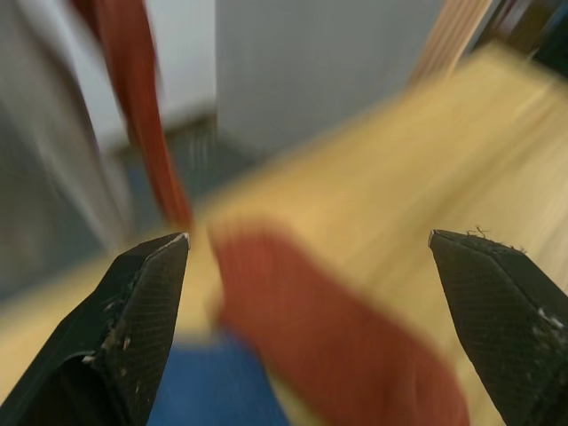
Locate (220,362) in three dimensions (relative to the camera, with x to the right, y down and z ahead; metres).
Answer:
(-0.031, 0.076, 0.174)

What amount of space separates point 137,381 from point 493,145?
1.174ft

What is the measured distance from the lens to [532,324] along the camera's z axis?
62 millimetres

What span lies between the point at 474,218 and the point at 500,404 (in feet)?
0.724

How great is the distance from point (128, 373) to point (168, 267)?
1.14 inches

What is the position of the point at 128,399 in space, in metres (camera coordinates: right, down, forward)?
(-0.028, 0.034, 0.062)

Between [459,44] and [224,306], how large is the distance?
1.358 ft

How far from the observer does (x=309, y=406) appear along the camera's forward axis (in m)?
0.172

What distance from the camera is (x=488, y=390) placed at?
0.077 meters

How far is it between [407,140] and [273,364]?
0.224m

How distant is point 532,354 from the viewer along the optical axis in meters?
0.062

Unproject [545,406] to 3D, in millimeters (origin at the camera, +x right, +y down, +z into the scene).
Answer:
(46, 34, 60)

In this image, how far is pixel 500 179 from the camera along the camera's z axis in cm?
29.7

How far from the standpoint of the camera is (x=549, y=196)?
29.1cm

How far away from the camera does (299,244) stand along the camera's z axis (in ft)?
0.746

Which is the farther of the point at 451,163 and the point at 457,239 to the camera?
the point at 451,163

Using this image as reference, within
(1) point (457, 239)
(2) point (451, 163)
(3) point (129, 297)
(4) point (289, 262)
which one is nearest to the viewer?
(3) point (129, 297)

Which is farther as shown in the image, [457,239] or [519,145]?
[519,145]

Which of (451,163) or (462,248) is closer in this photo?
(462,248)

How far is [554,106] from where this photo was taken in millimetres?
397

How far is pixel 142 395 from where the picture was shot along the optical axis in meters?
0.068

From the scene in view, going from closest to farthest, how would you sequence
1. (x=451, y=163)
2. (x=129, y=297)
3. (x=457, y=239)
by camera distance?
(x=129, y=297)
(x=457, y=239)
(x=451, y=163)
